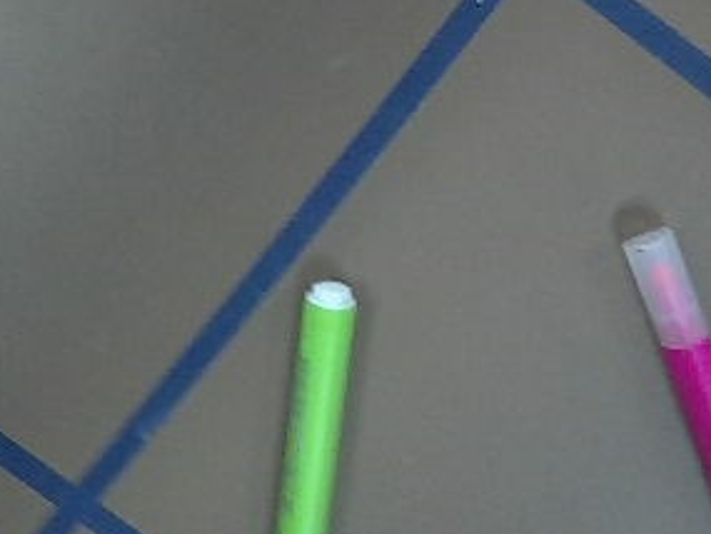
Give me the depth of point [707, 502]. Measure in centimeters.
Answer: 39.2 cm
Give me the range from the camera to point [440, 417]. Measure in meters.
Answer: 0.389 m
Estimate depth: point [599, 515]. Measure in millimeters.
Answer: 395 mm
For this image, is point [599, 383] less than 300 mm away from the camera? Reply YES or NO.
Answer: NO
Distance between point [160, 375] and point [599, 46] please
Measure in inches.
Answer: 7.0 in
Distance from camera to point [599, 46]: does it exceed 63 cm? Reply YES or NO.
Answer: NO
